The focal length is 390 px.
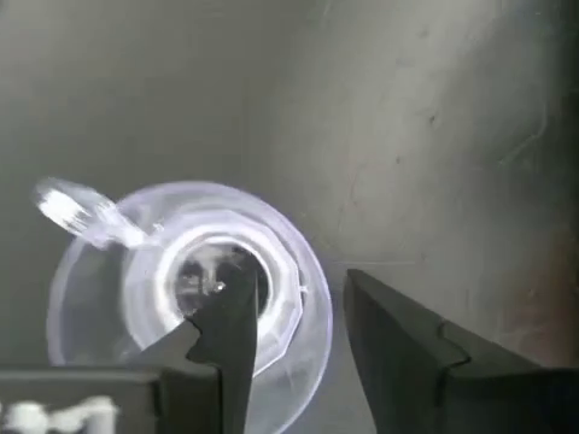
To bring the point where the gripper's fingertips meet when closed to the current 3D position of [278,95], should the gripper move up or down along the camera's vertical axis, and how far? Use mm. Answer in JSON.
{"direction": "up", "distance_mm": 77}

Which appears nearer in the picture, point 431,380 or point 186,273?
point 431,380

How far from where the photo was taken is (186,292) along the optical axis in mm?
173

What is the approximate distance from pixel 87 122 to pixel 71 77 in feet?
0.078

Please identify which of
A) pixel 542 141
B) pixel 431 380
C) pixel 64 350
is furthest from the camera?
pixel 542 141

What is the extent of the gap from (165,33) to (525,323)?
0.217 metres

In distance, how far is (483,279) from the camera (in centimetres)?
18.5

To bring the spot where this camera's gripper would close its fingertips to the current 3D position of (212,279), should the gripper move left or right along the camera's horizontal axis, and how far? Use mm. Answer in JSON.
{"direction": "left", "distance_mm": 38}

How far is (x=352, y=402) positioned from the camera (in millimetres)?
178

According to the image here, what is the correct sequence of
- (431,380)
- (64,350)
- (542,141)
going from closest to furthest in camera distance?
(431,380) → (64,350) → (542,141)

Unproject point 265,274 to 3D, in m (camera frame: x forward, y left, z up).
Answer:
(0.177, 0.011, -0.026)

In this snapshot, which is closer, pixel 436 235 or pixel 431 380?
pixel 431 380

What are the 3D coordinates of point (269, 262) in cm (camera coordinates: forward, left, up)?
(17.7, 0.9, -2.0)

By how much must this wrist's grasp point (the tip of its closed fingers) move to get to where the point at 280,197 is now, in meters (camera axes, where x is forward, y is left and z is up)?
(0.073, 0.007, 0.028)

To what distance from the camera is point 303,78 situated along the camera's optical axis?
7.38 inches

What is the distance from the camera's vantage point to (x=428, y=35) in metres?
0.193

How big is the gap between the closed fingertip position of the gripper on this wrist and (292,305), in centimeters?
7.0

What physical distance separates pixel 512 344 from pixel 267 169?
137 mm

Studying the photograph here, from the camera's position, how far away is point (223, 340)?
66mm

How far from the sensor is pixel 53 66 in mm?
181

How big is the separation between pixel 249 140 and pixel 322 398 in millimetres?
123

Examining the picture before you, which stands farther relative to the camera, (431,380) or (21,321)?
(21,321)

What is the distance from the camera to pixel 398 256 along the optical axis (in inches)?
7.24

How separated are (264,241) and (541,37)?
0.166 meters

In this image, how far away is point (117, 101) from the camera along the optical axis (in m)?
0.181

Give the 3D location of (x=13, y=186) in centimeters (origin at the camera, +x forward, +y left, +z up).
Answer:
(17.6, 13.1, 1.5)
